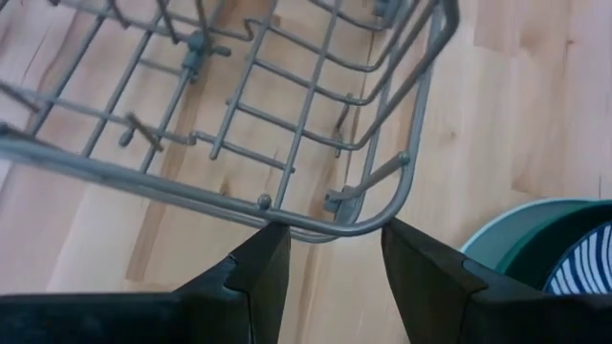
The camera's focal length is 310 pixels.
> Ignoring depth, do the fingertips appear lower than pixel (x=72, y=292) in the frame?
no
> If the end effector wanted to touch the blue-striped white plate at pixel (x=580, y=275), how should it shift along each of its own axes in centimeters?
right: 15.8 centimetres, down: 6.7 centimetres, forward: 6.1 centimetres
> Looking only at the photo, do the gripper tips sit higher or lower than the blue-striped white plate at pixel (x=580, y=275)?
higher
